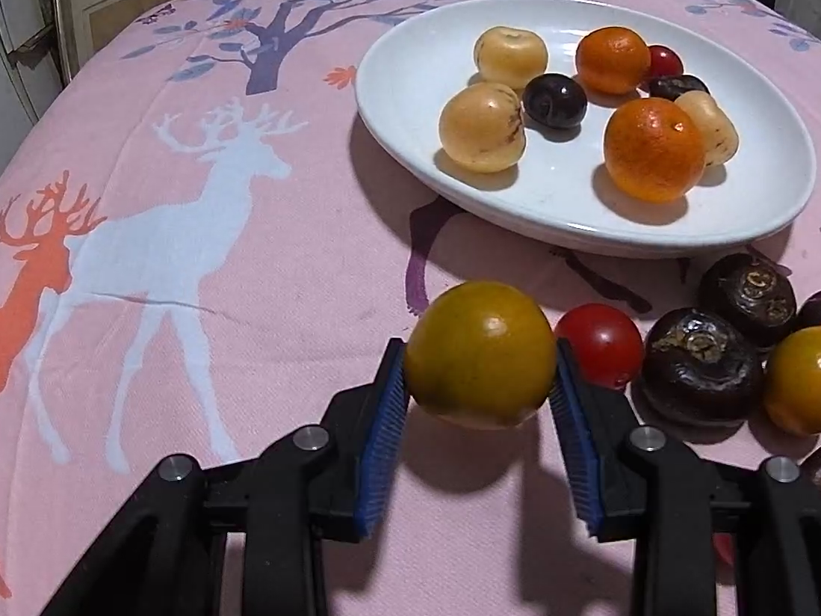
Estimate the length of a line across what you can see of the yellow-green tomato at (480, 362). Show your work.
True size ≈ 3.5 cm
Edge pixels: (468, 425), (496, 282)
Size in pixels = √((496 − 468)² + (425 − 282)²) = 146 px
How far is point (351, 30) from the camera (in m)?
0.350
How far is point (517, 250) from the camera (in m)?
0.190
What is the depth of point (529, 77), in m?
0.250
